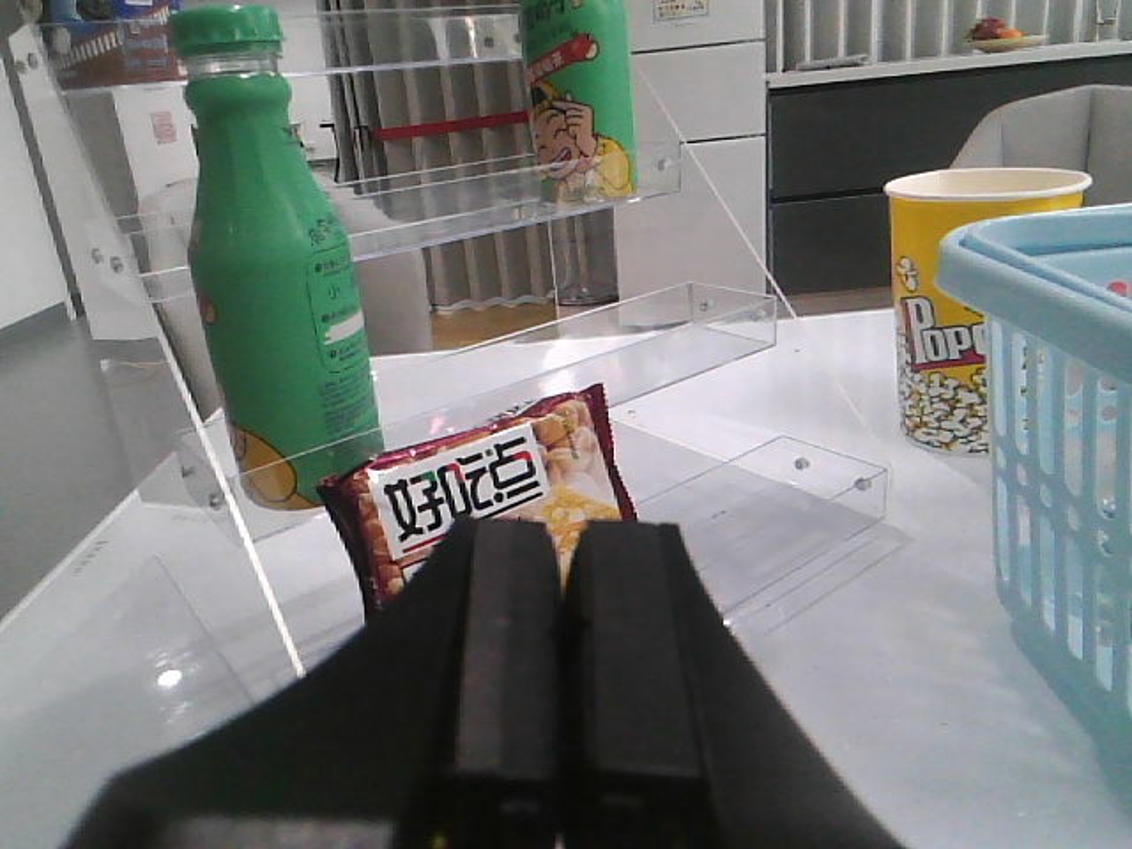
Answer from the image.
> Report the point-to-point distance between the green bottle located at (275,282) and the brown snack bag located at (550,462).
approximately 141 millimeters
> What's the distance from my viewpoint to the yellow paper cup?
approximately 570 millimeters
